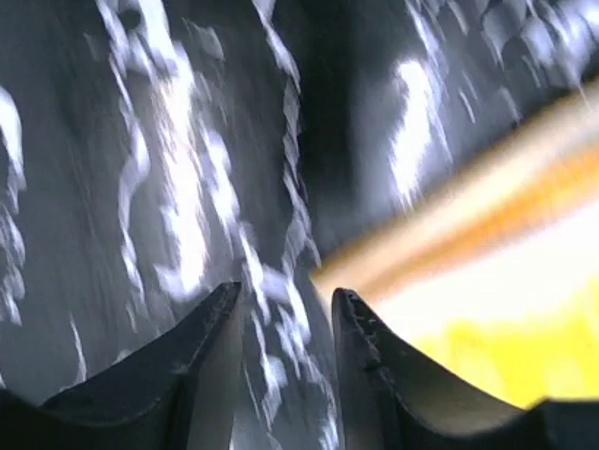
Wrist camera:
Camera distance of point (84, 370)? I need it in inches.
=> 8.7
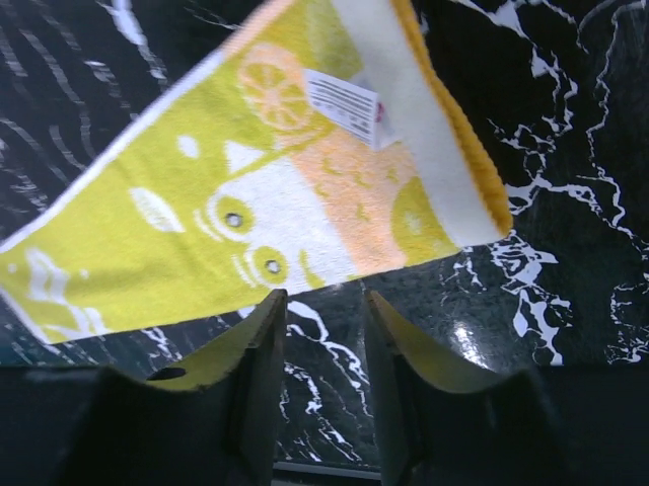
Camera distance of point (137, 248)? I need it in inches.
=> 10.9
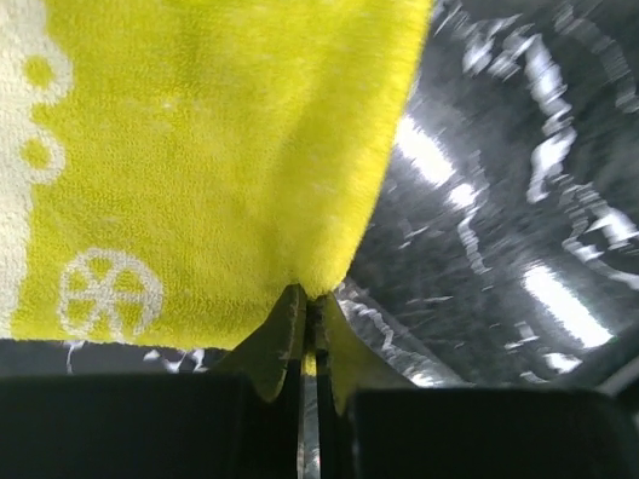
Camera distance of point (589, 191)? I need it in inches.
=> 6.2
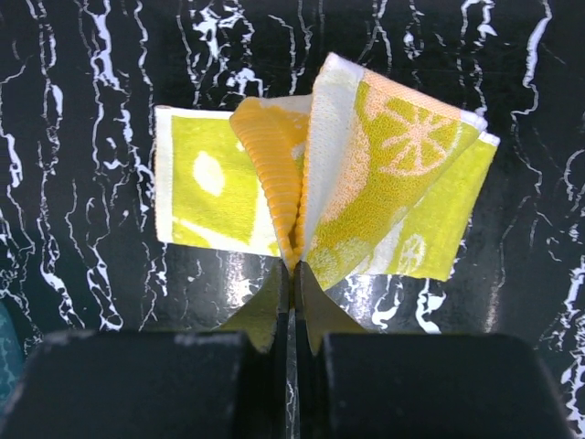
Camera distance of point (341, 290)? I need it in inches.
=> 13.2
